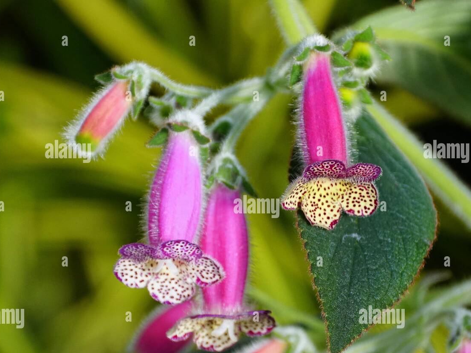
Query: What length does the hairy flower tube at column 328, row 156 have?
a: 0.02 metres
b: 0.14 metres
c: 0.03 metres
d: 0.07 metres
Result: c
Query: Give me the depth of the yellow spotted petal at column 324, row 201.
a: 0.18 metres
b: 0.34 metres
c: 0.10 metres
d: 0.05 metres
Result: a
